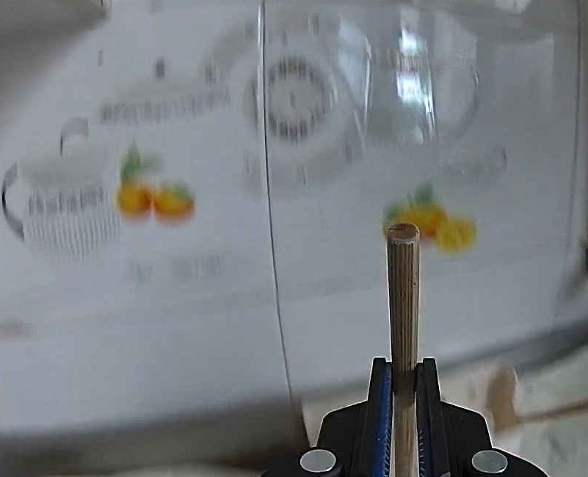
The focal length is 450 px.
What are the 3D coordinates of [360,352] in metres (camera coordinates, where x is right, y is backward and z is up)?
(0.063, -0.429, -0.112)

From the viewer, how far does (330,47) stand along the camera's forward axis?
34.5 cm

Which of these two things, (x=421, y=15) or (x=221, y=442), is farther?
(x=221, y=442)

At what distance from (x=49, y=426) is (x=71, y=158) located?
0.260 metres

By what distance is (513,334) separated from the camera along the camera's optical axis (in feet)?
1.531

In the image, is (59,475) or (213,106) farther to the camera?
(59,475)

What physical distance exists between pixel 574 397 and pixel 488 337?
16.4 centimetres

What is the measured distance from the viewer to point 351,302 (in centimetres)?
41.3

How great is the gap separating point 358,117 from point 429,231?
0.127 m

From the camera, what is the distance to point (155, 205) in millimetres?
353

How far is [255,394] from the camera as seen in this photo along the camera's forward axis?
0.419 m

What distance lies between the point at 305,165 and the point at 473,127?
6.34 inches

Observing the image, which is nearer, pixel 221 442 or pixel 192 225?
pixel 192 225

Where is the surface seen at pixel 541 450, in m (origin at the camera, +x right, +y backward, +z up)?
(0.273, -0.423, -0.248)

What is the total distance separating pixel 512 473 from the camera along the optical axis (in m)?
0.063

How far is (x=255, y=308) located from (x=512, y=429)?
25.4 cm

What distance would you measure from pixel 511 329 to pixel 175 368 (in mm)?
363

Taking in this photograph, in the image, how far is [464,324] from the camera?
1.468 feet

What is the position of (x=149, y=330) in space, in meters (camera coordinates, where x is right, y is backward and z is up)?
(-0.130, -0.380, -0.077)

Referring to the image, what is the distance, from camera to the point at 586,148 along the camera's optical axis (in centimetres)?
41.8

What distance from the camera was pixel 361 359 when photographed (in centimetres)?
43.1
